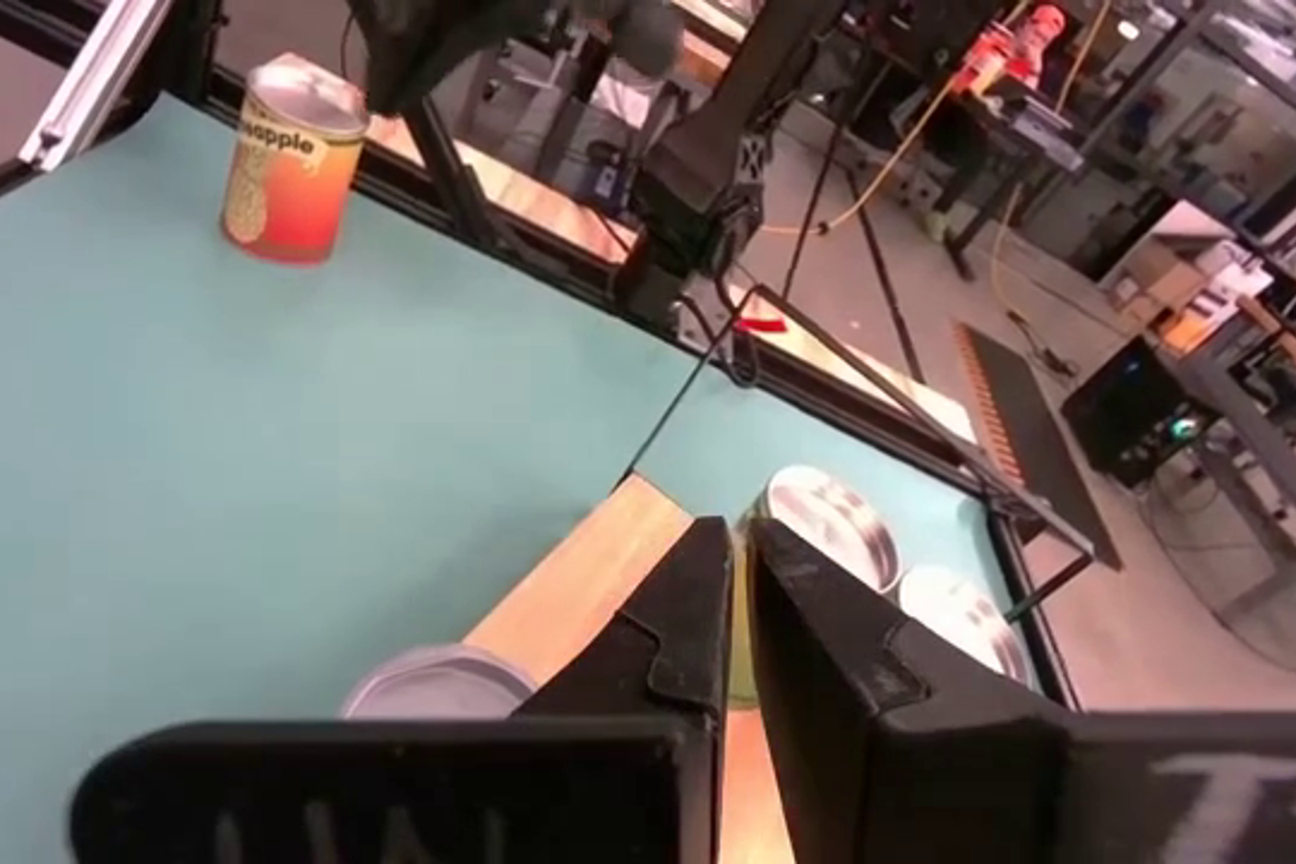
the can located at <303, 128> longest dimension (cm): 11.6
